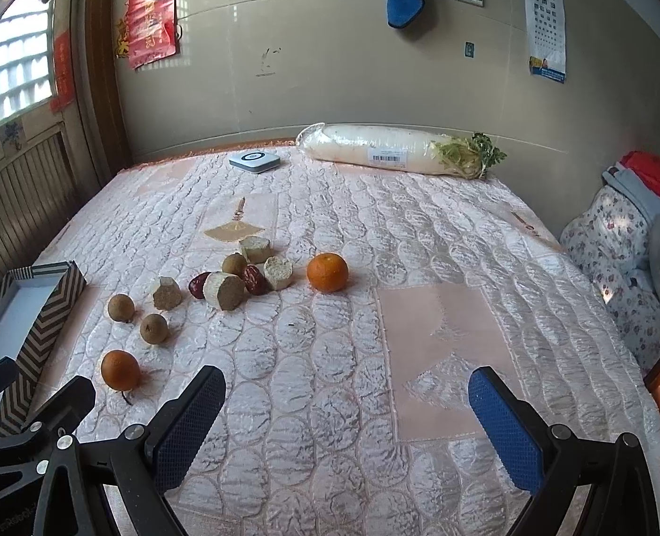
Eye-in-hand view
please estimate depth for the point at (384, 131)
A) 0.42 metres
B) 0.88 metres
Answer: A
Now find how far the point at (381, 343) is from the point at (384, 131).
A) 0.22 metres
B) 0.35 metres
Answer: B
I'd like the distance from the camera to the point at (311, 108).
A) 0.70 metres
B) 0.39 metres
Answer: A
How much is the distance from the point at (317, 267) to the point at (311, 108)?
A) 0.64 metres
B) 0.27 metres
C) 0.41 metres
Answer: A
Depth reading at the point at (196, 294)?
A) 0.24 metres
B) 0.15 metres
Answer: A
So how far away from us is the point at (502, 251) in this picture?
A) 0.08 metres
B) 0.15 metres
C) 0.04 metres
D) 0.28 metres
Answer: D
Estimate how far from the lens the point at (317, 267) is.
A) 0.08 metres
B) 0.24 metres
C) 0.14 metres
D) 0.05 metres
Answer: B
